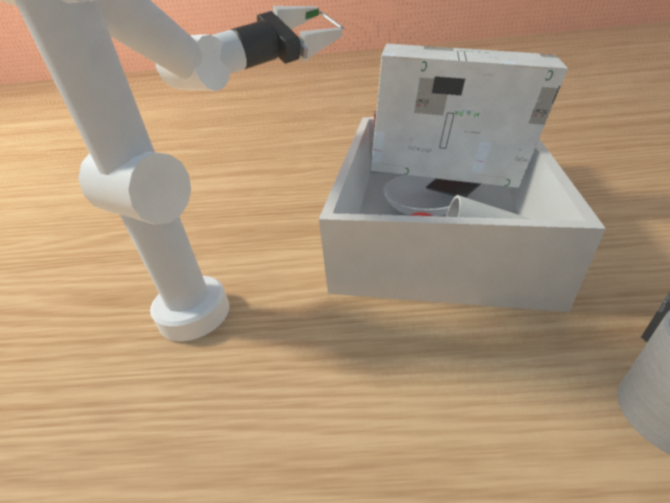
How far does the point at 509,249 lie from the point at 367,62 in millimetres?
1857

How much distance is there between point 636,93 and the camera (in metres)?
1.11

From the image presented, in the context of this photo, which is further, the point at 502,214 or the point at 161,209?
the point at 502,214

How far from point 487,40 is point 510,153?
2.17m

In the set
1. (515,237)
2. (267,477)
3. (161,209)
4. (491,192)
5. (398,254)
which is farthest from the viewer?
(491,192)

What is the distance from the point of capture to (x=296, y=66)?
202.4cm

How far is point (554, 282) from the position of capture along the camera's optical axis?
1.357 ft

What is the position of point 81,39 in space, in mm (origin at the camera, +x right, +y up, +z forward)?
(-194, 162, 275)

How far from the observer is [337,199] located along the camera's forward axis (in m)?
0.46

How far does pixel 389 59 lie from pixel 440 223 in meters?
0.25

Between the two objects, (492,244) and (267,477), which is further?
(492,244)

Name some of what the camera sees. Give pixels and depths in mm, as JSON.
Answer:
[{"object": "bowl", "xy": [415, 195], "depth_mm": 684}, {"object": "box", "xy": [462, 111], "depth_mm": 506}]

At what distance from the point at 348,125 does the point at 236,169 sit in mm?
397

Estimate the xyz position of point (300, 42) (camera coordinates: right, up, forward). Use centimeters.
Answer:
(-5.4, 32.2, 55.2)

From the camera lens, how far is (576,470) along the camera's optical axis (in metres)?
0.30

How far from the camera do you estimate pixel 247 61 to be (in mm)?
539

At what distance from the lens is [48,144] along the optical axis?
1180 mm

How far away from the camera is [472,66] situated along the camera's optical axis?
18.38 inches
